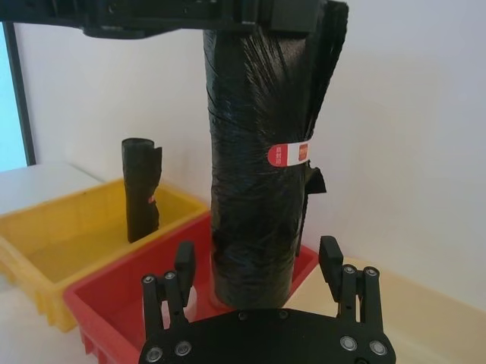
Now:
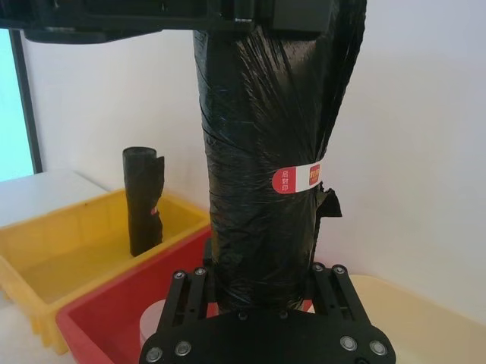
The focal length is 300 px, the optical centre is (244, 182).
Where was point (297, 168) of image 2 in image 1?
[288, 145]
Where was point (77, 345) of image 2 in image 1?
[85, 318]
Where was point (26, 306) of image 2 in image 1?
[32, 286]
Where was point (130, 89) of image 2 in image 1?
[126, 82]
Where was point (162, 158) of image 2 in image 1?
[160, 148]
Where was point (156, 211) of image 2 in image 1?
[153, 200]
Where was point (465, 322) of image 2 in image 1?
[439, 298]
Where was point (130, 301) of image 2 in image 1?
[131, 282]
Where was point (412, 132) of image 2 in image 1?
[393, 124]
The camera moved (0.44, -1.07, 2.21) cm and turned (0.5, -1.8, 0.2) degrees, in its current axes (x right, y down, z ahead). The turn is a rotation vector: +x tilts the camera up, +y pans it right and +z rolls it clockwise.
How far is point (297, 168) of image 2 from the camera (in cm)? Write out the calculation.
In image 1: (288, 145)
Lens distortion: small
Without the rotation = (288, 145) rotated by (-0.5, 1.8, -0.2) degrees = (297, 147)
Disparity in y = 147 - 168 = -21 px
Pixels from centre = 147 - 182 = -35 px
Depth = (focal length * move down - pixels from centre * move ahead) / disparity = (300 * (-1.07) - (-35) * 2.21) / (-21) = (-321 - (-77.35)) / (-21) = -243.65 / (-21) = 11.6 cm
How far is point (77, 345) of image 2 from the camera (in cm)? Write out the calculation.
In image 1: (85, 318)
Lens distortion: small
Without the rotation = (85, 318) rotated by (-0.5, 1.8, -0.2) degrees = (97, 320)
Disparity in y = 320 - 345 = -25 px
Pixels from centre = 320 - 182 = 138 px
Depth = (focal length * move down - pixels from centre * move ahead) / disparity = (300 * (-1.07) - 138 * 2.21) / (-25) = (-321 - 304.98) / (-25) = -625.98 / (-25) = 25.0 cm
